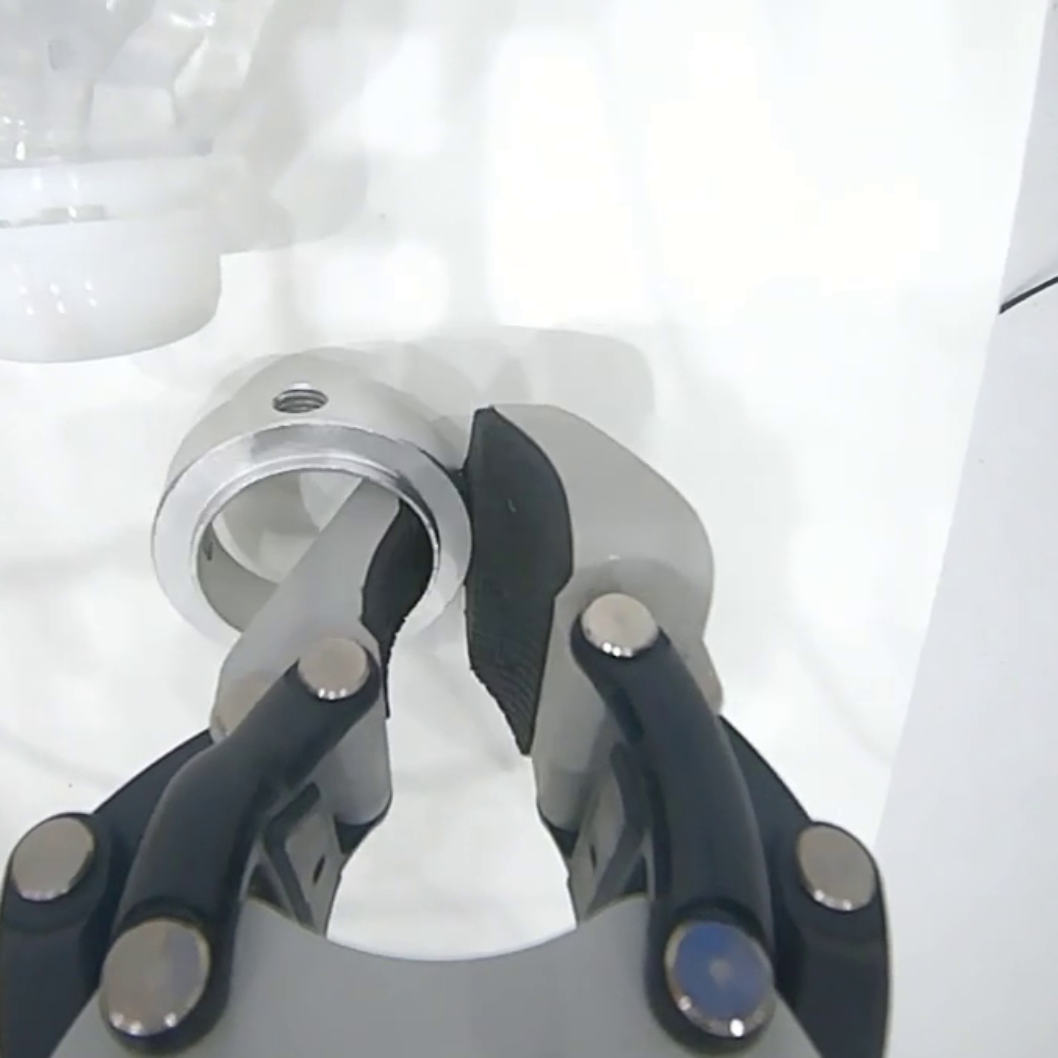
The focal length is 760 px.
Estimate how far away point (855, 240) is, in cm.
10.7
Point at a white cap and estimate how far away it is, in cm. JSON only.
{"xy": [52, 262], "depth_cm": 6.8}
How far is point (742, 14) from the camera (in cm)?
9.6
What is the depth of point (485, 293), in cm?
11.3
